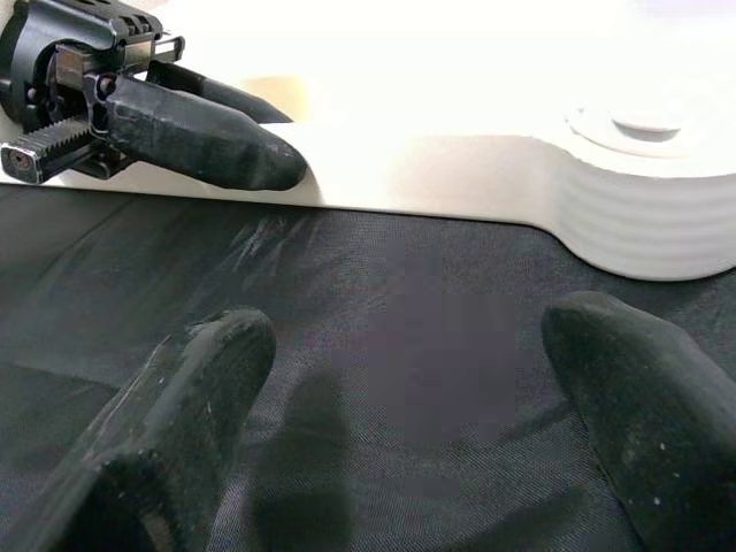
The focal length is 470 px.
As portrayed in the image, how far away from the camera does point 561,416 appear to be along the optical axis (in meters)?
0.11

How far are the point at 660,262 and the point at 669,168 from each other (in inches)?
1.13

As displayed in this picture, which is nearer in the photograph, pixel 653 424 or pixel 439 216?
pixel 653 424

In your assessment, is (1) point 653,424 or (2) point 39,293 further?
(2) point 39,293

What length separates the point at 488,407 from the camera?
0.11m

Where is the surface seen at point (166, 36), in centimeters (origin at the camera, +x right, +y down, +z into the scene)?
(-7.5, -8.7, 17.2)

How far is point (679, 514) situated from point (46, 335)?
17.8cm

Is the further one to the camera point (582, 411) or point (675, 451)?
point (582, 411)

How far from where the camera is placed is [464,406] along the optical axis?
11.4 cm

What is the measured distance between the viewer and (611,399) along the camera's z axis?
0.244ft

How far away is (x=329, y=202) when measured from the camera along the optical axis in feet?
0.59

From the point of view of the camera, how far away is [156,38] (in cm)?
16.4

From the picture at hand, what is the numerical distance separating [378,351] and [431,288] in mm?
29

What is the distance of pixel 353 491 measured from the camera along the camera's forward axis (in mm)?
103

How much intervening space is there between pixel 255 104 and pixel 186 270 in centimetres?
7.1

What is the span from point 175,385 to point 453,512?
6.4cm

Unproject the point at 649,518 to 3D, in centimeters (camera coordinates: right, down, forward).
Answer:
(4.0, 3.5, 6.6)

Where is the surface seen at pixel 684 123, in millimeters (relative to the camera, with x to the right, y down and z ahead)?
(85, -39, 124)

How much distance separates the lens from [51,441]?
123 millimetres

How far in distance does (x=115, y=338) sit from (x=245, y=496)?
78mm

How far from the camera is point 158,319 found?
160 mm

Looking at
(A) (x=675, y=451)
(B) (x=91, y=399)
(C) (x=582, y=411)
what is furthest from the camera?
(B) (x=91, y=399)

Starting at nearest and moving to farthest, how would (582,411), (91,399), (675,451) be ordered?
(675,451)
(582,411)
(91,399)
